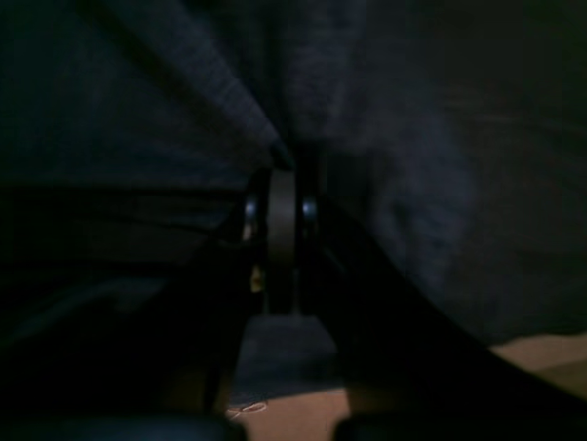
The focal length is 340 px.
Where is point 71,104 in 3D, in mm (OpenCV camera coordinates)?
(-86, -45, 128)

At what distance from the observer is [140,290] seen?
0.155 meters

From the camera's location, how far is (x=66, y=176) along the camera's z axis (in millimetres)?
137

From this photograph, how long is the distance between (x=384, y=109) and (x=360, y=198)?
0.038 meters

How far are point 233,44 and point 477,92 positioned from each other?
0.316 feet

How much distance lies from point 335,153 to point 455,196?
0.058m

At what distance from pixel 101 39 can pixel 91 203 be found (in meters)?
0.065

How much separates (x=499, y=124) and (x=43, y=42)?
178 millimetres

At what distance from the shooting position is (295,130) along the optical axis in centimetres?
13.5

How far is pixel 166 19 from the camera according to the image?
0.389 feet

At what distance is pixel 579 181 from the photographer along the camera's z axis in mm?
151

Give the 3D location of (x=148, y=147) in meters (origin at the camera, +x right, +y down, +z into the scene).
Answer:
(-0.059, -0.030, 0.135)

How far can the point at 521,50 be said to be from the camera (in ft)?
0.423

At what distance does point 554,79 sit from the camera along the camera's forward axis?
0.438 feet

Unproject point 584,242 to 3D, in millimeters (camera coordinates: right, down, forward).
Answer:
(141, 11, 163)

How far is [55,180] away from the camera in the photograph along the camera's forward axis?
0.452ft

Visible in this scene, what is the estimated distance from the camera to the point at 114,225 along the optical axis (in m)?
0.147

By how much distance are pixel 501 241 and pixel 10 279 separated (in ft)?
0.752
